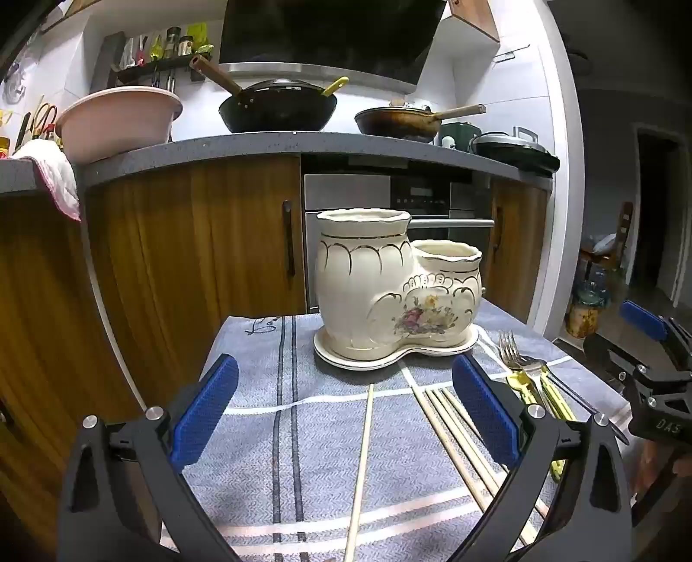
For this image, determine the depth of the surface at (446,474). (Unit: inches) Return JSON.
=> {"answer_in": 5.6}
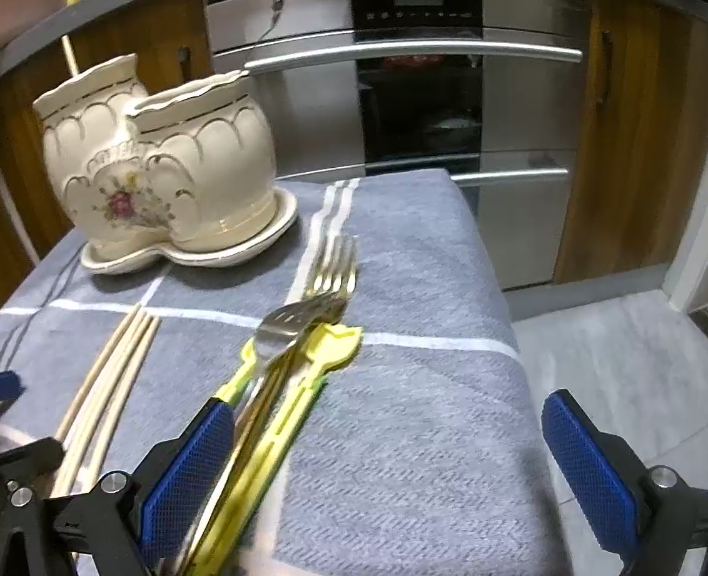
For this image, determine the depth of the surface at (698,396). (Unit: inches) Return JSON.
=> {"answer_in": 22.8}
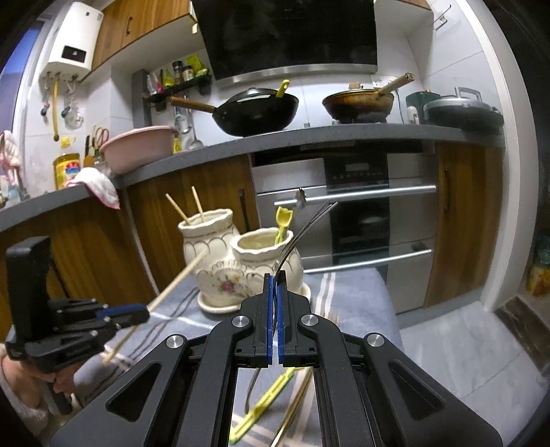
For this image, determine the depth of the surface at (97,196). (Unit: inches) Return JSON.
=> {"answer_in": 17.6}
